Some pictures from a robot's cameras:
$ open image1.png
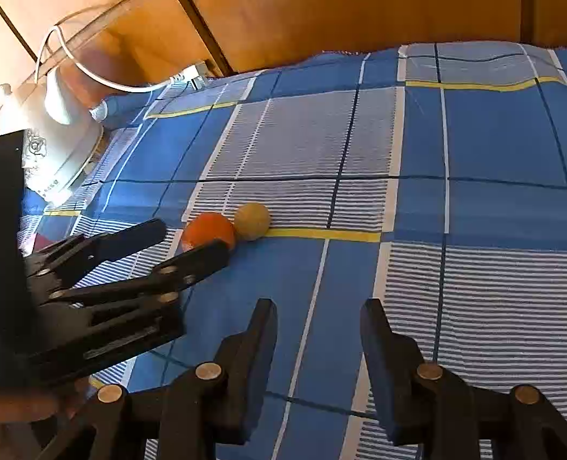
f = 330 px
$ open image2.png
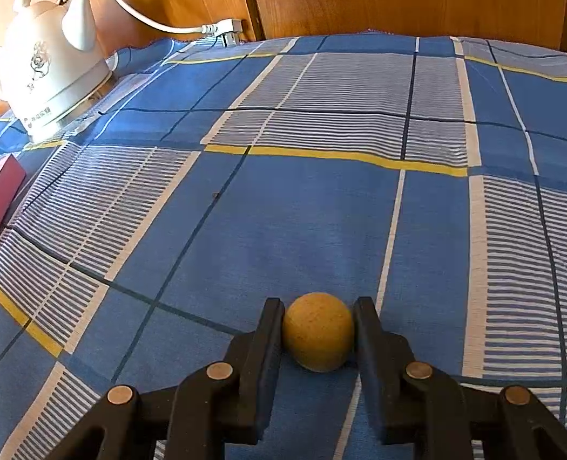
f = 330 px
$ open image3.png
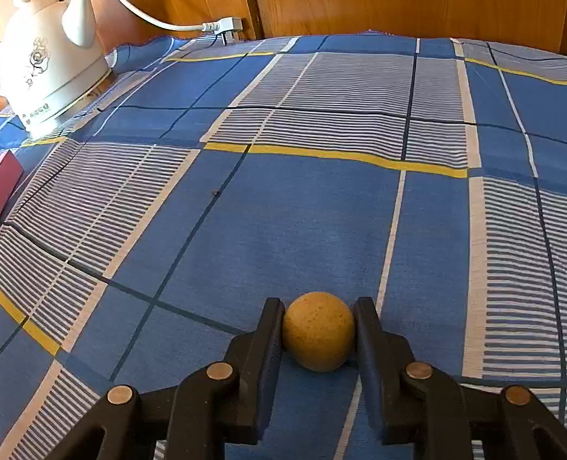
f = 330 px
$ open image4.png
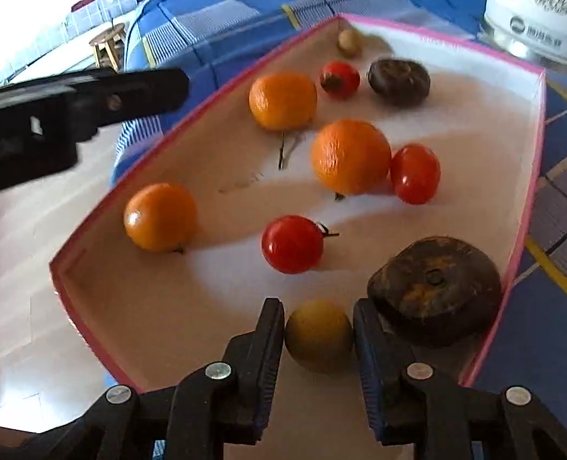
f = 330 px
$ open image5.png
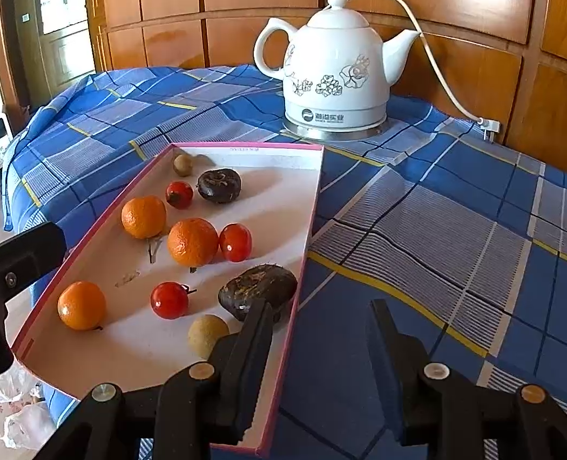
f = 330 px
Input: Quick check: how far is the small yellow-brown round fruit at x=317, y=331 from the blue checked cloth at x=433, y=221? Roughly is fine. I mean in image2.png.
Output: 78 millimeters
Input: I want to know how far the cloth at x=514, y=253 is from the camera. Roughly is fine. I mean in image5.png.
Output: 252 millimeters
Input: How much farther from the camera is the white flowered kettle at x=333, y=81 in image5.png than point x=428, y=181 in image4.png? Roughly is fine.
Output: 229 millimeters
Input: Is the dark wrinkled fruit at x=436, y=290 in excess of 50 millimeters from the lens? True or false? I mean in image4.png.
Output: True
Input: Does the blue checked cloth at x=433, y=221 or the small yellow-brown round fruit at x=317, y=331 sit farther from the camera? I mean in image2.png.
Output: The blue checked cloth
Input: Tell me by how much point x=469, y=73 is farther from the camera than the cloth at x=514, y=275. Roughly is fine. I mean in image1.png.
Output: 90 millimeters
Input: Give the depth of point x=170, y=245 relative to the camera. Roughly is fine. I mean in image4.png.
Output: 158 millimeters
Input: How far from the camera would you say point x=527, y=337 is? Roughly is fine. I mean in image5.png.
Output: 187 millimeters
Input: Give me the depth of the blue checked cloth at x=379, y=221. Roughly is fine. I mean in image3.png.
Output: 148 millimeters
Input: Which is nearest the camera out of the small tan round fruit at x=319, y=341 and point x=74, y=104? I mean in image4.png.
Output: Point x=74, y=104
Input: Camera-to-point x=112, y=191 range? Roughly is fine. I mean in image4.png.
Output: 166 millimeters
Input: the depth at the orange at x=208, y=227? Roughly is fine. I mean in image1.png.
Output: 223 millimeters
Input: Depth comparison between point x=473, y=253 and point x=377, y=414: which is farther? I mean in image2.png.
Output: Point x=473, y=253
